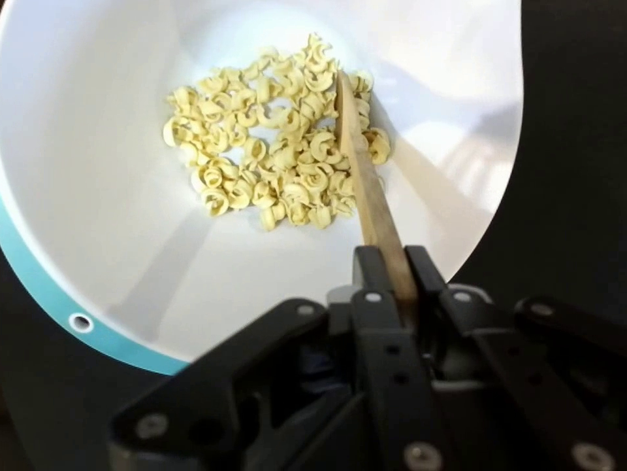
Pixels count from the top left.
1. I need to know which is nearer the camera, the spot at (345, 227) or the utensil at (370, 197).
the utensil at (370, 197)
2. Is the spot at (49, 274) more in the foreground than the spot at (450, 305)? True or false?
false
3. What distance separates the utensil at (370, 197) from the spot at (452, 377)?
8.7cm
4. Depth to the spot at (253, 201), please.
39.9cm
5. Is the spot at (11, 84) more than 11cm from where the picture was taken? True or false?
true
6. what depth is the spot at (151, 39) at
31.7cm
